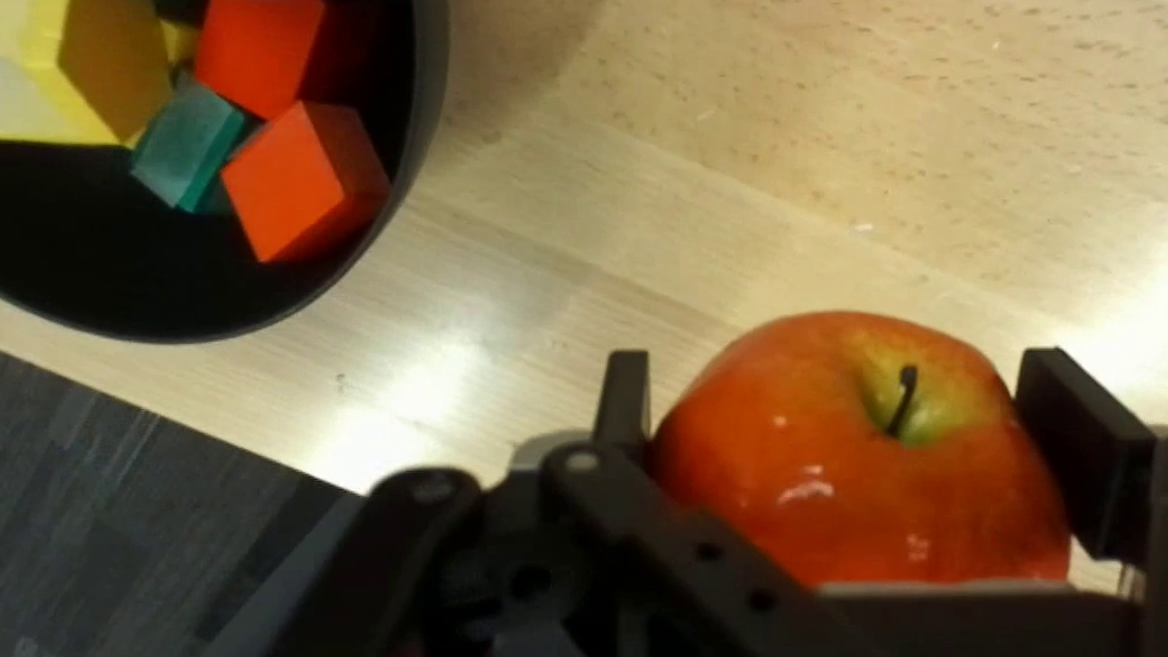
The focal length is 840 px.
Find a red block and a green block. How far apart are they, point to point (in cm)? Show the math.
Red block: pixel (304, 182), depth ≈ 21.6 cm
Green block: pixel (190, 143), depth ≈ 22.5 cm
Offset across the image ≈ 3.7 cm
Depth offset = 22.5 - 21.6 = 0.9 cm
Distance = √(offset across the image² + depth offset²) = √(3.7² + 0.9²) = 3.8 cm
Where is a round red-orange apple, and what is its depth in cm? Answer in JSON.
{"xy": [858, 464], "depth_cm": 13.2}
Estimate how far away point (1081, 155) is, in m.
0.24
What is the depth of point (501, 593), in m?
0.11
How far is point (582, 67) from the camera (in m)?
0.25
